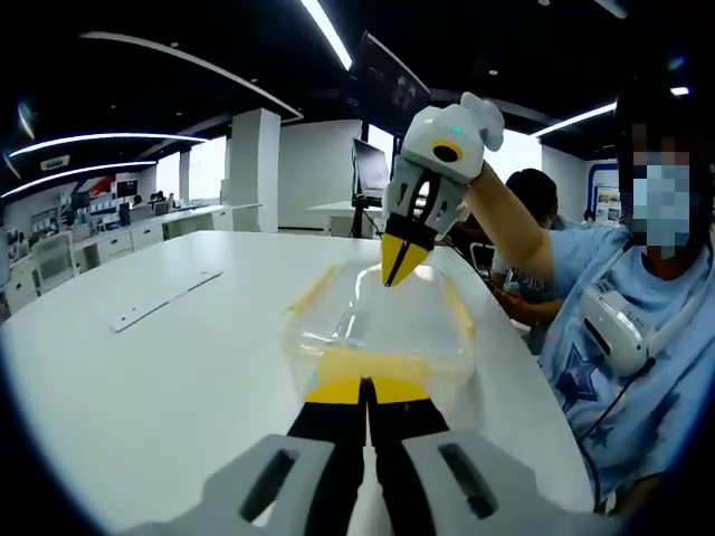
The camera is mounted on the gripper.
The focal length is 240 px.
distance camera to the box at <380, 324>:
309 mm
Distance (the box at <380, 324>, pixel <480, 123>):
263 mm
straight-line distance pixel <286, 391> to pixel <509, 128>:
5406 mm
pixel <162, 261> depth from viewpoint:
513 mm
pixel <286, 391> depth value:
187 mm
pixel <339, 195>–pixel <215, 173> distance:
3303 mm
distance from camera to pixel <480, 123>:
155 mm
range to pixel <509, 128>:
3528 mm
